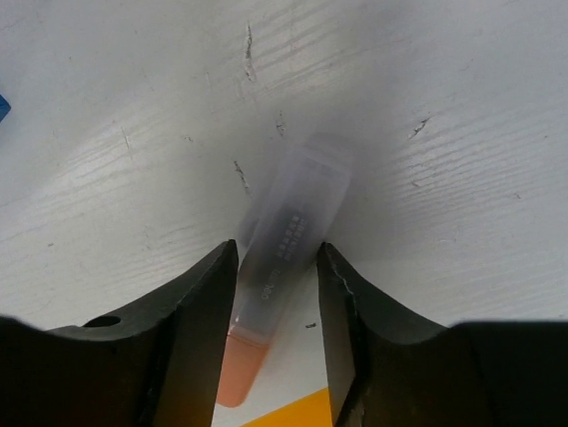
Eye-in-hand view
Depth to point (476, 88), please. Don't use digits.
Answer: one hundred sixteen millimetres
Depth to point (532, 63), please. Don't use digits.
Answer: one hundred ten millimetres
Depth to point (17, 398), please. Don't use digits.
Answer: thirty-seven millimetres
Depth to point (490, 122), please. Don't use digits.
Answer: one hundred nineteen millimetres
